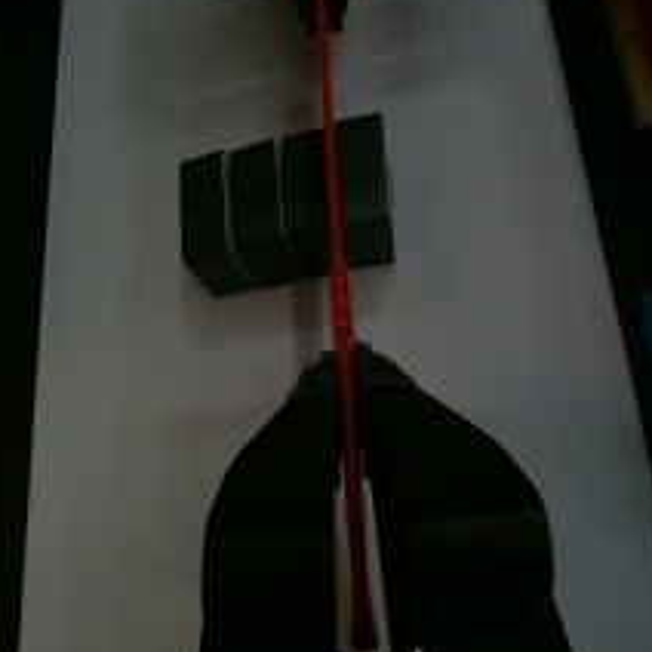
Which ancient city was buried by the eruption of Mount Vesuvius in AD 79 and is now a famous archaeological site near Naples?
The city was Pompeii.
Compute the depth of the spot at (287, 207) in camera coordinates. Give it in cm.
Relative to the camera, the spot at (287, 207) sits at a depth of 21.0cm.
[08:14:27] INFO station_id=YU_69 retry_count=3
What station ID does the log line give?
The log line gives the station ID as YU_69.
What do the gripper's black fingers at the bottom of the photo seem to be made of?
They seem to be made of plastic or rubber.
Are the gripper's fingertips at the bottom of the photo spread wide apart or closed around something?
Closed around something
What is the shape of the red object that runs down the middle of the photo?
It is long, thin and nearly straight, like a stick.
